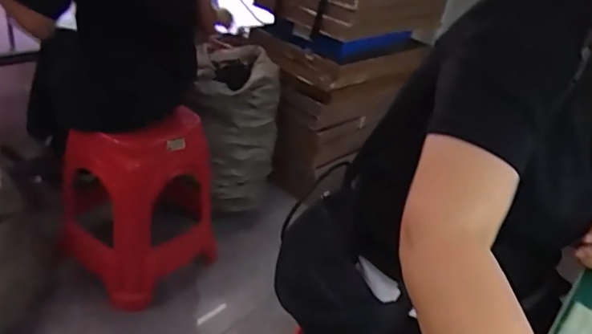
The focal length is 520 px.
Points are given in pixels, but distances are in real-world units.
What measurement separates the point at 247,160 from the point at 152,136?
1.574ft

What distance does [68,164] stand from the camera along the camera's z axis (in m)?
1.365

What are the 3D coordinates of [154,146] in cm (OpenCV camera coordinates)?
(-34.3, -5.0, 124.9)

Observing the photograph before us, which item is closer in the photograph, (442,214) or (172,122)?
(442,214)

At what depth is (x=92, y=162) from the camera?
1293 millimetres

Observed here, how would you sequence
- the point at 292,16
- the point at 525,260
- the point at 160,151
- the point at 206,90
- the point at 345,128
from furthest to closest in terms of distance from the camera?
the point at 345,128, the point at 292,16, the point at 206,90, the point at 160,151, the point at 525,260

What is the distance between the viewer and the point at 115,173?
4.172ft

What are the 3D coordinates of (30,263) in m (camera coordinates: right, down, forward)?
(-0.646, 0.236, 1.255)

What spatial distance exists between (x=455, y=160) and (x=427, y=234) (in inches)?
2.84

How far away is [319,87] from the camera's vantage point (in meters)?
1.804

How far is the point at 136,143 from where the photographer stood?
48.64 inches

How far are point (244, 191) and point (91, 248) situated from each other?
1.763 feet

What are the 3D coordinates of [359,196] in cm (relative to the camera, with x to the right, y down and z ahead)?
(8.5, 3.9, 68.3)

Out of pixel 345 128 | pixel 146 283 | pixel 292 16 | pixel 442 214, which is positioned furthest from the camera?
pixel 345 128

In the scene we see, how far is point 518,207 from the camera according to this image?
0.640 m

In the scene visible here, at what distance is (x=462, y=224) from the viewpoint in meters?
0.429

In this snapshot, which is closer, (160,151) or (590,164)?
(590,164)

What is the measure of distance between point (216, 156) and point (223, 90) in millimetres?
216

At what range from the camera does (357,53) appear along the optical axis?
1866mm

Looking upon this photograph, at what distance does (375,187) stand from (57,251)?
3.412ft

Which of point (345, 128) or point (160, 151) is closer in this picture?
point (160, 151)

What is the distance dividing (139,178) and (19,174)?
668mm

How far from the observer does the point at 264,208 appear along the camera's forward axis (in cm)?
177.8
